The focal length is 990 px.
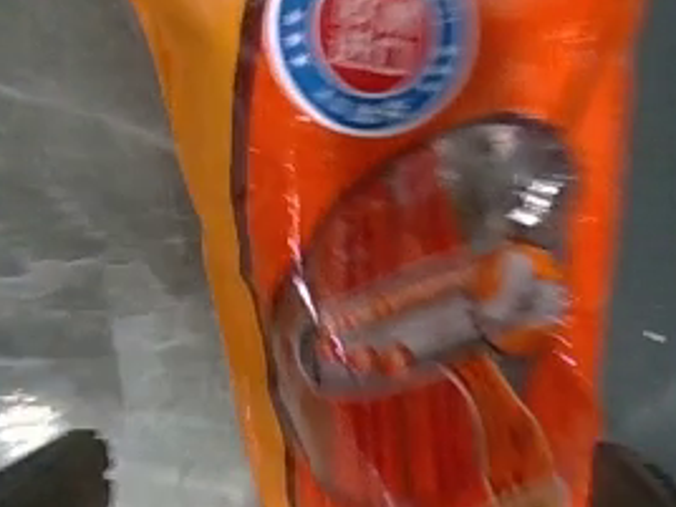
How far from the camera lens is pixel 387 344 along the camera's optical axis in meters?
0.134

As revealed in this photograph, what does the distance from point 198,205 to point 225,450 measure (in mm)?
54

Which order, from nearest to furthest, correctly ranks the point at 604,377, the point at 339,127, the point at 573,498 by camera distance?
the point at 339,127
the point at 573,498
the point at 604,377

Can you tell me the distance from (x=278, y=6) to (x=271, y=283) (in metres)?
0.035

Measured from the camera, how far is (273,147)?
0.401 feet

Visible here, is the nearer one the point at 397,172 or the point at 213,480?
the point at 397,172

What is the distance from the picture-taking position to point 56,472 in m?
0.125

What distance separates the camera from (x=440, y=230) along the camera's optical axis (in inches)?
5.17

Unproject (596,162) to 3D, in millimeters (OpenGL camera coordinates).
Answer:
(37, 13, -139)

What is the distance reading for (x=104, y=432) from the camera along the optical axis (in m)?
0.161

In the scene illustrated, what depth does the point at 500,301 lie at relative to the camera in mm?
139

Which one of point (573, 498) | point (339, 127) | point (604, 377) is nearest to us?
point (339, 127)

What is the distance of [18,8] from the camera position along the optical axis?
0.134 m

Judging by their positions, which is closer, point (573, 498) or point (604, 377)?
point (573, 498)

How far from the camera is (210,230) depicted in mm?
129

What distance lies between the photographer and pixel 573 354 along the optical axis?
0.483 feet

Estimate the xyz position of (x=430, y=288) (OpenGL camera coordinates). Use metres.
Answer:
(0.013, -0.005, -0.133)

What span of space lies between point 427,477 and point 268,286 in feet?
0.121

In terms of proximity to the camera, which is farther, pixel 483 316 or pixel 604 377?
pixel 604 377

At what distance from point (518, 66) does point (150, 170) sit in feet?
0.179

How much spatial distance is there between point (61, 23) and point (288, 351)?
0.053 metres

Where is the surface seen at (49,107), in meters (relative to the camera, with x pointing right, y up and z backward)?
(-0.040, 0.020, -0.140)

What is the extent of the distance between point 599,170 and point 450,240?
2.6 centimetres
